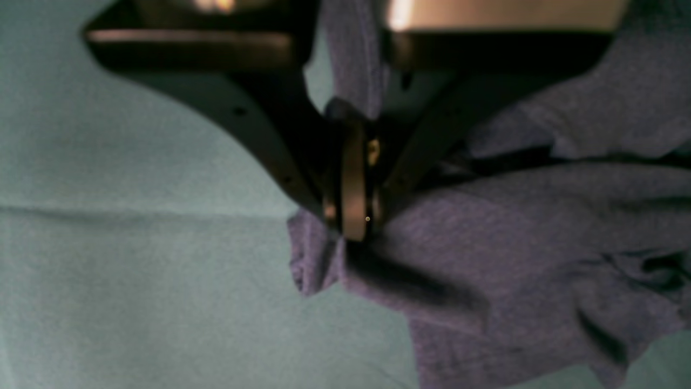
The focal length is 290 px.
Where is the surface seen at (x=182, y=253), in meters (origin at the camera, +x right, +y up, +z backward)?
(-0.089, -0.033, -0.159)

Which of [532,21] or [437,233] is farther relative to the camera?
[437,233]

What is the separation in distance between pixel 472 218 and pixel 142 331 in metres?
0.186

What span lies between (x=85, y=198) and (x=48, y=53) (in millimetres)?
77

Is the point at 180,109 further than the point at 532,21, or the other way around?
the point at 180,109

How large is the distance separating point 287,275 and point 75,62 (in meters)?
0.156

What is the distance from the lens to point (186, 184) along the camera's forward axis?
0.155m

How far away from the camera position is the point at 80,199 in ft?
0.498

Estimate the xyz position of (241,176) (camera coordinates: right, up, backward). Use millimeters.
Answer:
(-56, 10, -157)

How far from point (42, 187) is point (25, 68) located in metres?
0.063

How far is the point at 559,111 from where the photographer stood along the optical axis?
0.133m

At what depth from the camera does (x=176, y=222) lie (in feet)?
0.514

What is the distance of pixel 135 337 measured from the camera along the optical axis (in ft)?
0.530

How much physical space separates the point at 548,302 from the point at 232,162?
0.187 m

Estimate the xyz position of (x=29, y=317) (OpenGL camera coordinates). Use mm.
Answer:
(-177, -69, -156)

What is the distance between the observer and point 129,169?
0.500ft

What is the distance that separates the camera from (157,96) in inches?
5.91

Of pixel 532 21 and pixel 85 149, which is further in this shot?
pixel 85 149

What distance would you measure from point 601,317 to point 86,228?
28.6 cm

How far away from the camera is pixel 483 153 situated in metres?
0.143

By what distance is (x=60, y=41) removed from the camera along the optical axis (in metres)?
0.144
